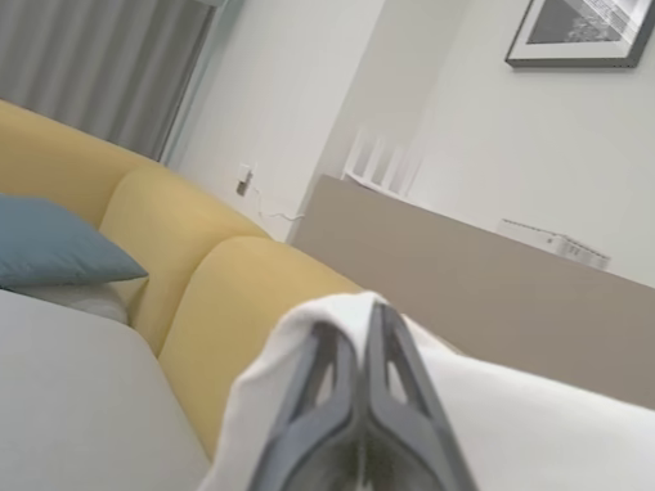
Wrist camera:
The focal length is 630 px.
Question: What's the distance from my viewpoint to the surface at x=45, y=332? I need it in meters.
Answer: 1.247 m.

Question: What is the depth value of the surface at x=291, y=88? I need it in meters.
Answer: 2.268 m.

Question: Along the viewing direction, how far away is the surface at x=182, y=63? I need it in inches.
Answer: 140.6 in.

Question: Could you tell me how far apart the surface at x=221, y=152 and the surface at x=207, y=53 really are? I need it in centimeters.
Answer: 101.3 cm.

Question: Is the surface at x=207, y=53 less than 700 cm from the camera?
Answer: Yes.

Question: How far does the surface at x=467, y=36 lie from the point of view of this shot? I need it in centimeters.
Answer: 194.9 cm.

